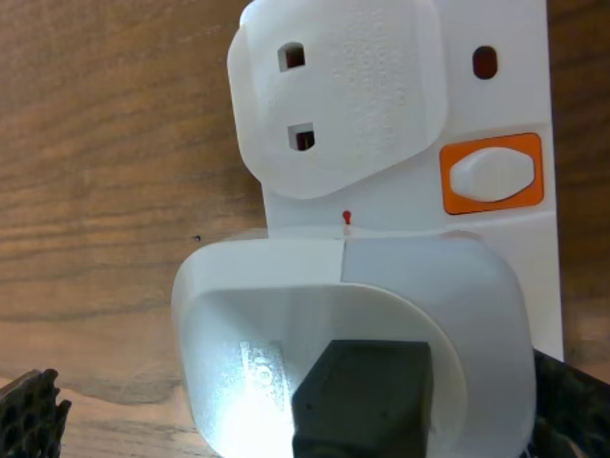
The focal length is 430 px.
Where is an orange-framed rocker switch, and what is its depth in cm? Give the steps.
Location: (492, 173)
Endpoints: (442, 179), (541, 168)
Size in the image = sqrt((541 - 442)^2 + (179 - 168)^2) = 100 px
Real size ≈ 2.1 cm
Depth = focal length * real size / size in the image = 430 * 2.1 / 100 = 9.0 cm
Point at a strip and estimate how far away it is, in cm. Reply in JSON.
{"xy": [511, 108], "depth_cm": 8.9}
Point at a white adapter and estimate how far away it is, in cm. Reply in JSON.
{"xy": [366, 319], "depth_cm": 7.1}
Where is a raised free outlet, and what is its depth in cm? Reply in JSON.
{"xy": [345, 92], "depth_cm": 9.4}
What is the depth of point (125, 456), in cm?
17.9
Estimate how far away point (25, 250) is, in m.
0.178
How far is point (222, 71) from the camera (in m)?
0.134
